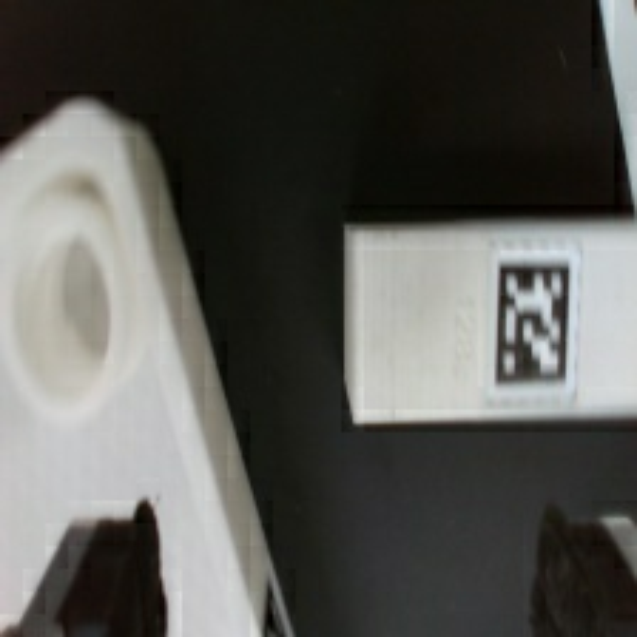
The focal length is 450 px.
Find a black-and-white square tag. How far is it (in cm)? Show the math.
Location: (536, 288)
Edges: (494, 321), (576, 324)
Span in the image = sqrt((576 - 494)^2 + (324 - 321)^2) = 82 px
True span ≈ 2.3 cm
Distance from the camera = focal length * true span / span in the image = 450 * 2.3 / 82 = 12.6 cm
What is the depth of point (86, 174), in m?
0.126
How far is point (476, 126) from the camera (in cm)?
14.9
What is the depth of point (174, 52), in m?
0.144
